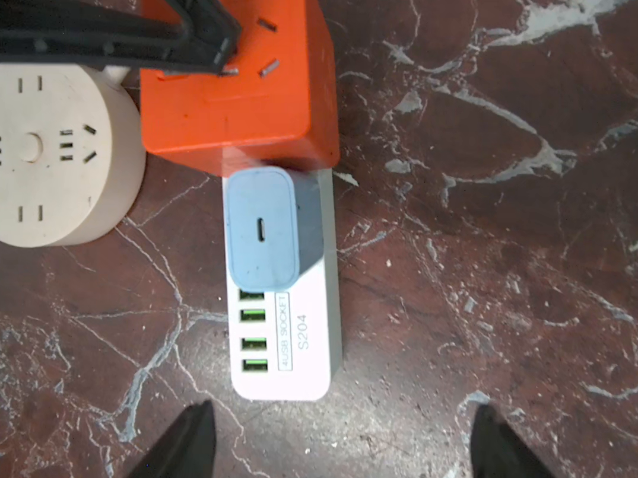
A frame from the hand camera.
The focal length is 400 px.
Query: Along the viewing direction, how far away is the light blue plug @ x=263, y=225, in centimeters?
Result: Roughly 14.9 cm
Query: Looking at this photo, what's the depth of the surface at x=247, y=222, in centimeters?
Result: Roughly 14.8 cm
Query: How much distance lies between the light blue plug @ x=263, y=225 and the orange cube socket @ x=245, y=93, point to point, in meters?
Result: Roughly 0.045 m
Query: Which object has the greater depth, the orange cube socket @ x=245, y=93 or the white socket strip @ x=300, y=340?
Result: The white socket strip
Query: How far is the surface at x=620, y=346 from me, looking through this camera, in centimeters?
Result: Roughly 18.9 cm
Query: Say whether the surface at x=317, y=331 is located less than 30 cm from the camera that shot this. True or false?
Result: True
